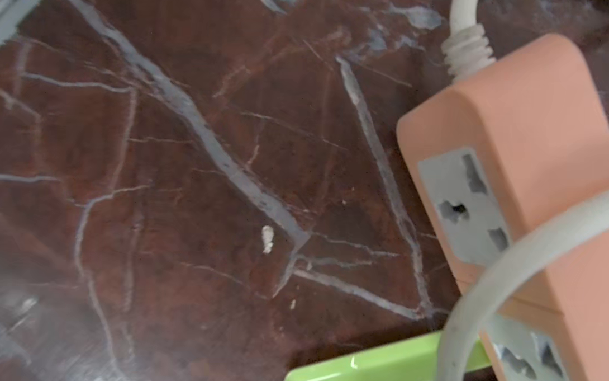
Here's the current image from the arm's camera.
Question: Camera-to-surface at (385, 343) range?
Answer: 13 centimeters.

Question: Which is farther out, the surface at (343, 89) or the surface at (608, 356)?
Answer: The surface at (343, 89).

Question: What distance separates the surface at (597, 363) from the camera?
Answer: 8 centimeters.

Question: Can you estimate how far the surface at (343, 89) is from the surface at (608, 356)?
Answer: 10 centimeters.

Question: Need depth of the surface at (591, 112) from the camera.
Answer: 8 centimeters.

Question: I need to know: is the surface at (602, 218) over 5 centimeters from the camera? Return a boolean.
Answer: True

